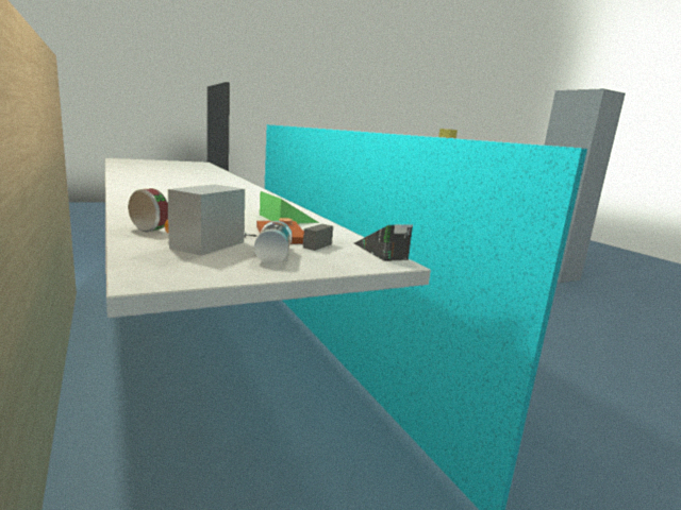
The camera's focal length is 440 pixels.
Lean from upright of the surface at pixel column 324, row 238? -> 0 degrees.
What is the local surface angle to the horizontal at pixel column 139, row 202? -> 90 degrees.
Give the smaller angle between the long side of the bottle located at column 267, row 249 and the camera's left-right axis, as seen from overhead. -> 88 degrees.
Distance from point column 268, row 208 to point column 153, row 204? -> 30.3cm.
